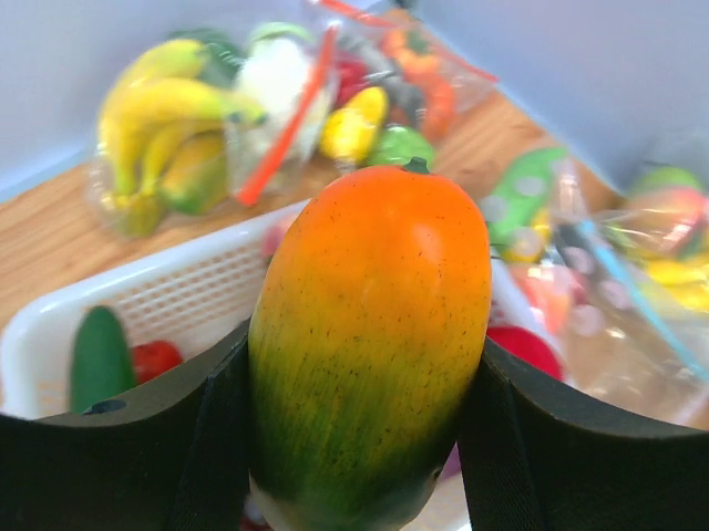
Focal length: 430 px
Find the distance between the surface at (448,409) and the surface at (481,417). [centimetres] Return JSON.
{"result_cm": 1.1}

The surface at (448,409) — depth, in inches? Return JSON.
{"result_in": 4.0}

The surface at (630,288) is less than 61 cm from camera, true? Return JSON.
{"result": true}

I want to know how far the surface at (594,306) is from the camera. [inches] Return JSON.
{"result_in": 13.9}

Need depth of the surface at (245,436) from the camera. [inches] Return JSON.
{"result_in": 4.5}

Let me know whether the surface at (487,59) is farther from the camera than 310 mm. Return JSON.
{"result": true}

